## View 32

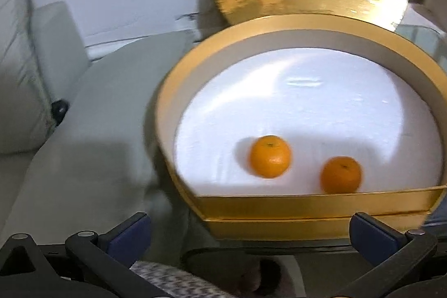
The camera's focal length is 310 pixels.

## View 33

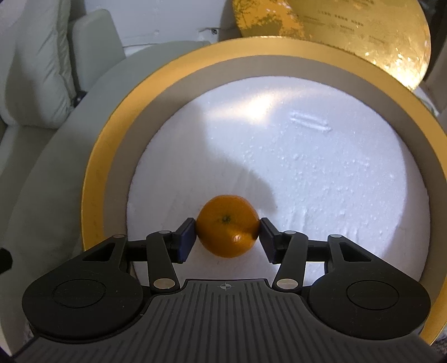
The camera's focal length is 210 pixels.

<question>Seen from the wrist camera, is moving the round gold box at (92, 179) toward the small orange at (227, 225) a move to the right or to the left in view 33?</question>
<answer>right</answer>
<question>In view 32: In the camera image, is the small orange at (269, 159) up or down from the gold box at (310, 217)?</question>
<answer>up</answer>
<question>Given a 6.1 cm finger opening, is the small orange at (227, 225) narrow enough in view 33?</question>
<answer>yes</answer>
